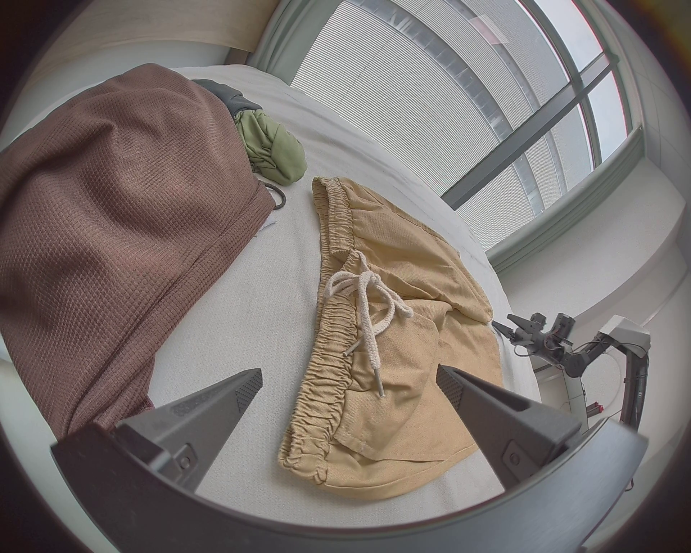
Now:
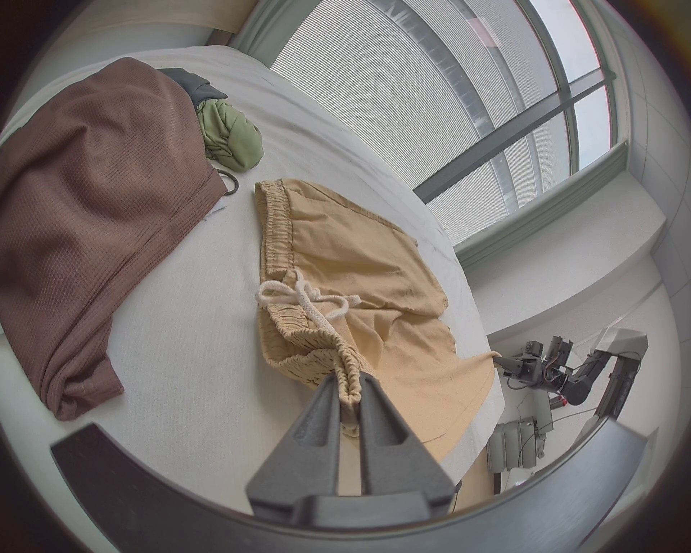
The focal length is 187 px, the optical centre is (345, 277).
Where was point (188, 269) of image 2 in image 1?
[243, 292]
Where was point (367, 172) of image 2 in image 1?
[400, 182]
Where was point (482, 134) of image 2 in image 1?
[501, 136]
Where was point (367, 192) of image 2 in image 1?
[404, 202]
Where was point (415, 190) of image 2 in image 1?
[442, 198]
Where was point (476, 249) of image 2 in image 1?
[507, 254]
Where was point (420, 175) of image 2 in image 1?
[445, 183]
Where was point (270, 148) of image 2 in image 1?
[309, 161]
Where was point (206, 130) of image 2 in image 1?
[247, 141]
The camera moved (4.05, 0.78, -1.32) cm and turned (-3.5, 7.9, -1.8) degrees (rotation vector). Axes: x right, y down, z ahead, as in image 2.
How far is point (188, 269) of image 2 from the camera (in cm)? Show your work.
In image 1: (243, 292)
Lens distortion: too large to triangulate
Depth by eye ≈ 13.0 cm
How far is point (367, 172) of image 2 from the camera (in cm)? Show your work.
In image 1: (400, 182)
Lens distortion: too large to triangulate
Depth by eye ≈ 59.3 cm
